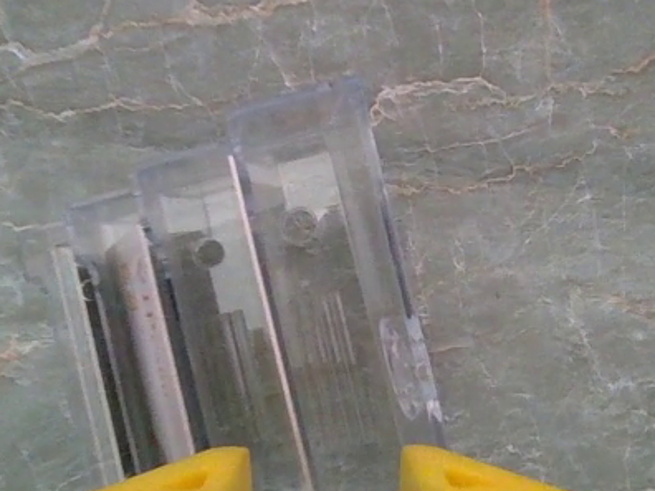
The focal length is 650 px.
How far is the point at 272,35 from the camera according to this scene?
7.99 inches

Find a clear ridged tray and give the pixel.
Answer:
(316,255)

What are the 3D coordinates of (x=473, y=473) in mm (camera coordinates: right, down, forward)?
(18, 28, 81)

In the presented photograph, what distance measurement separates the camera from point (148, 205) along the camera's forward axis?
201 mm

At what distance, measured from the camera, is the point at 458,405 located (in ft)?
0.655

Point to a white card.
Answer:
[157,352]

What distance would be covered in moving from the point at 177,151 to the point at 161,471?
137 mm

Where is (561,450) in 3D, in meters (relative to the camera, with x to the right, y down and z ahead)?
(0.071, 0.063, 0.198)

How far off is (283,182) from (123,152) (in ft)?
0.172

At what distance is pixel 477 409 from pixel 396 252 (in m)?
0.054

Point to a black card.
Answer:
(105, 371)

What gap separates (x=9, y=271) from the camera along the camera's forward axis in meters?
0.206

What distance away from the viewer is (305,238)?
20.1 centimetres

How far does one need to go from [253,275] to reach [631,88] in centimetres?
13.0

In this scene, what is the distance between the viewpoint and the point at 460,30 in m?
0.200

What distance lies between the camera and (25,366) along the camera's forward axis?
20.5 centimetres

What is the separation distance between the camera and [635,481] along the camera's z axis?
197mm
